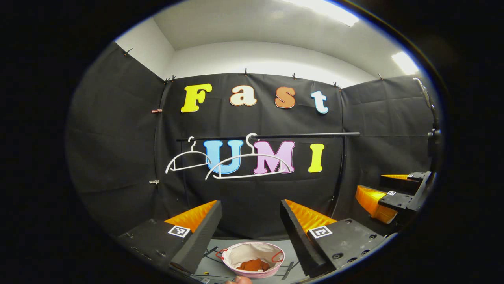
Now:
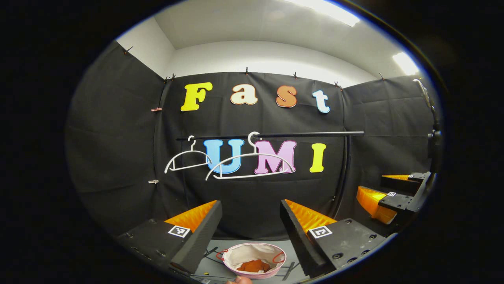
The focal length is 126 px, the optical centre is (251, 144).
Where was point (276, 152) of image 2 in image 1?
[275, 152]
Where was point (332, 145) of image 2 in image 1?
[331, 145]
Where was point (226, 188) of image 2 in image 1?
[226, 188]
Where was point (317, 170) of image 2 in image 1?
[316, 170]
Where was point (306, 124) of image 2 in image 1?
[305, 125]
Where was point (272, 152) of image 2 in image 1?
[271, 152]
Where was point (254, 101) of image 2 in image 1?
[253, 102]
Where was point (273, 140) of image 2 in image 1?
[272, 140]
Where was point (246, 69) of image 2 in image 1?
[245, 70]
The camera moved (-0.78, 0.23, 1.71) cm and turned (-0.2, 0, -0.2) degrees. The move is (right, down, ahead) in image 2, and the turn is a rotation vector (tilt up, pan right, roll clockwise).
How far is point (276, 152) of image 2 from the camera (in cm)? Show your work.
Same point in image 1: (275, 152)
Lens distortion: small
Corrected for the turn = (275, 152) rotated by (0.2, 0, 0.2) degrees = (275, 152)
Disparity in x = 275 - 276 = -1 px, too small to triangulate
Estimated depth ≈ 104.2 cm
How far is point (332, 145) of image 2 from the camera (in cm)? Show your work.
Same point in image 1: (331, 145)
Lens distortion: too large to triangulate
Estimated depth ≈ 108.8 cm
